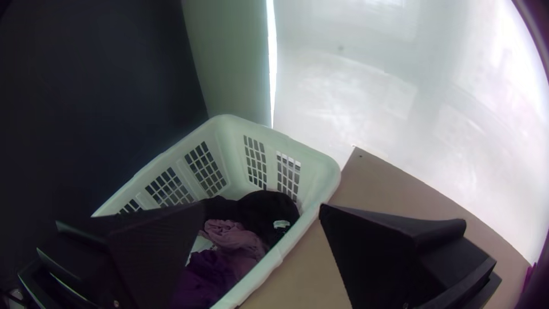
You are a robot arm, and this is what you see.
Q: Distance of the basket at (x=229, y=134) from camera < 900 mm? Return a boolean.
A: true
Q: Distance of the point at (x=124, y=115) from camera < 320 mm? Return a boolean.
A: false
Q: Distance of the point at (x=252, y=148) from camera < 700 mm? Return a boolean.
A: true
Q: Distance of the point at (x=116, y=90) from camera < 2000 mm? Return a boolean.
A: true
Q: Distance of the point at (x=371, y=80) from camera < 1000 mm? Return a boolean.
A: true
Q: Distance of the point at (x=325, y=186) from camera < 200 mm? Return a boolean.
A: false
